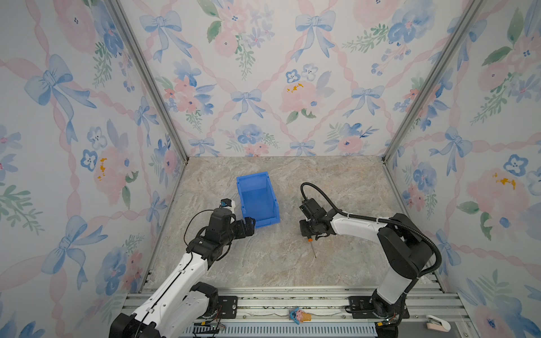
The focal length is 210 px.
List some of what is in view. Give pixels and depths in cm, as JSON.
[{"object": "ice cream cone toy", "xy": [299, 316], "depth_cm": 71.1}, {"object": "white pink stapler", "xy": [433, 322], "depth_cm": 71.0}]
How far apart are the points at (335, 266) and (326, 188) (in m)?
0.39
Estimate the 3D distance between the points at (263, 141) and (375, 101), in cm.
58.5
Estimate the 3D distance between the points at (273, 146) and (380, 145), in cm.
61.2
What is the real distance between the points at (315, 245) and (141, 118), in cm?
90.4
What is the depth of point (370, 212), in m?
1.00
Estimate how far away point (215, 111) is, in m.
1.03
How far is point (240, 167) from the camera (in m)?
1.19
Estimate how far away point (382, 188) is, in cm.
108.8
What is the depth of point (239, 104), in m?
1.00
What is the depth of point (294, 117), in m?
1.06
